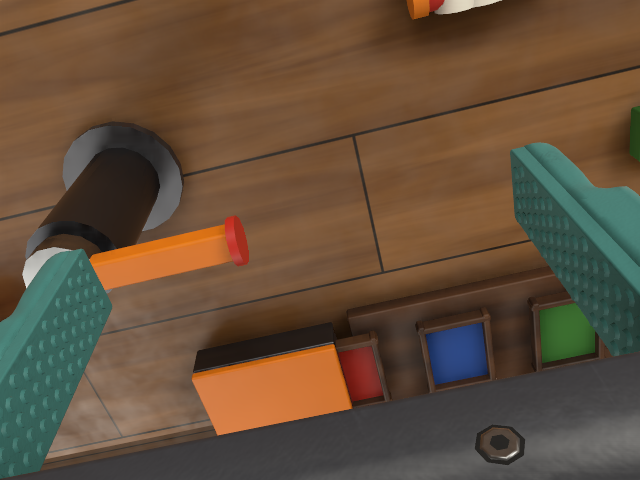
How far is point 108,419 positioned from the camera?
0.58 meters

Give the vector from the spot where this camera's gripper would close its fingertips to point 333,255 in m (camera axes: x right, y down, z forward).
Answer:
(0.017, 0.015, 0.347)

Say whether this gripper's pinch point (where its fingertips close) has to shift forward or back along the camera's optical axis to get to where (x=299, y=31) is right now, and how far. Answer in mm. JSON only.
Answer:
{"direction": "forward", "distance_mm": 254}

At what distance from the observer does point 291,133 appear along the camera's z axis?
443 mm

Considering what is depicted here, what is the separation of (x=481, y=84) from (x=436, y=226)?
0.12 m

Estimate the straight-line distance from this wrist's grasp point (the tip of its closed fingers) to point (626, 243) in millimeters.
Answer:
78

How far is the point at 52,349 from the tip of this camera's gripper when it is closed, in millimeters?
64

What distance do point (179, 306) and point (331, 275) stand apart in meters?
0.14

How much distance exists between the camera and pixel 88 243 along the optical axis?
0.33 meters

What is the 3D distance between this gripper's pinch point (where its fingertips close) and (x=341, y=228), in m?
0.34

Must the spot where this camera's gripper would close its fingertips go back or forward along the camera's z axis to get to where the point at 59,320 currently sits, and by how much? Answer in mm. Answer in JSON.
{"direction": "back", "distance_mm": 21}

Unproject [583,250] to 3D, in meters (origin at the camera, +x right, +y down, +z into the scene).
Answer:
(0.048, 0.002, 0.107)

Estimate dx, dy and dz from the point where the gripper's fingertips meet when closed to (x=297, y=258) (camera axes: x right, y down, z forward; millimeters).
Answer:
(-14, 18, 347)

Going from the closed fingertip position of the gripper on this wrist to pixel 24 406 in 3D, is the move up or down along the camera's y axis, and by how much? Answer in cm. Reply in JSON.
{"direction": "down", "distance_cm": 3.5}

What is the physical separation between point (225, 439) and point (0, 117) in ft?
1.44

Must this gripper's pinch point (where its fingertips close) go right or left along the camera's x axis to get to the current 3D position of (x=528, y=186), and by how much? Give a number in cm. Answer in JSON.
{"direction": "right", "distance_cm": 5.3}

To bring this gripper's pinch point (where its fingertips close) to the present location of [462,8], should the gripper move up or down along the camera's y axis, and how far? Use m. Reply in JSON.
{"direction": "up", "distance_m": 0.148}

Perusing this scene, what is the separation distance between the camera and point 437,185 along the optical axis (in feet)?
1.54

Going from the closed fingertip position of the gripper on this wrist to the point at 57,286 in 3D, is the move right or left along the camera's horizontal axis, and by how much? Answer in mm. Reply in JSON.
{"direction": "left", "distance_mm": 56}

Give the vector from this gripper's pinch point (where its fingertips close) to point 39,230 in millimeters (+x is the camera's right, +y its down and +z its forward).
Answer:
(-156, -3, 183)
